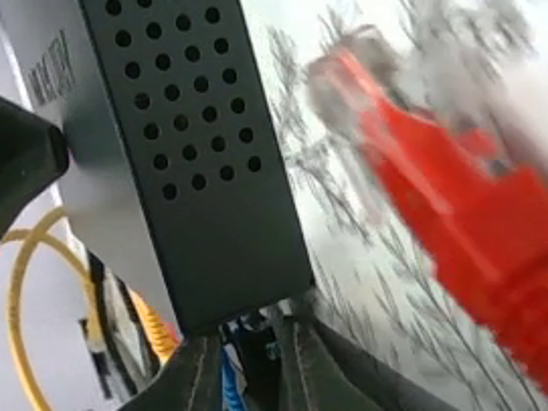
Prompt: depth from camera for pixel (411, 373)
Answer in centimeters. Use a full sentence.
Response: From the lens, pixel (411, 373) is about 11.3 centimeters away.

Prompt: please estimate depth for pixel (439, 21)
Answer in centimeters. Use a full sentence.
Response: Along the camera's viewing axis, pixel (439, 21) is 8.1 centimeters out.

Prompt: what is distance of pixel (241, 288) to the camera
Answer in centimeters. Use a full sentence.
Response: Pixel (241, 288) lies at roughly 13.4 centimeters from the camera.

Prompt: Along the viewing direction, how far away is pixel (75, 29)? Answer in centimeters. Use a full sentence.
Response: The camera is separated from pixel (75, 29) by 13.8 centimeters.

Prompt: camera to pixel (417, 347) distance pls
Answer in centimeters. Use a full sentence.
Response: Measured from the camera, pixel (417, 347) is 10.9 centimeters away.

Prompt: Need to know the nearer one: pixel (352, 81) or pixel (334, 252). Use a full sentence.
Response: From the camera's viewpoint, the closer of pixel (352, 81) and pixel (334, 252) is pixel (352, 81).

